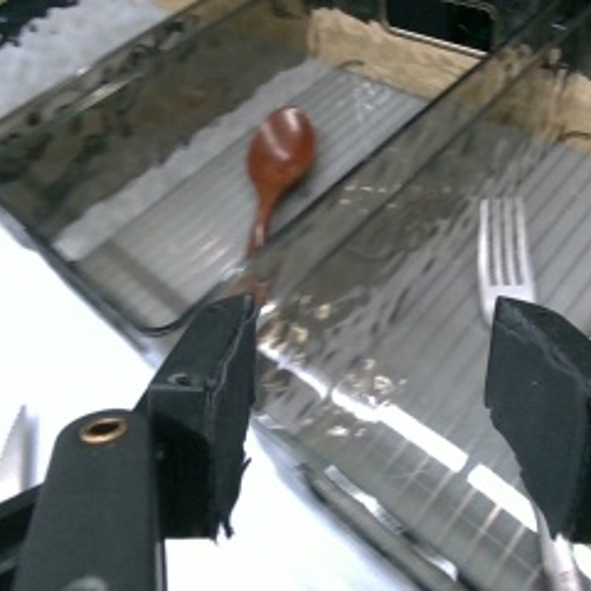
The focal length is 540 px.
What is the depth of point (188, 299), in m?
0.277
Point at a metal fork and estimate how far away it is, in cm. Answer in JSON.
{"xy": [510, 262], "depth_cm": 24.7}
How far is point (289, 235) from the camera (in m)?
0.189
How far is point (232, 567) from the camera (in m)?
0.194
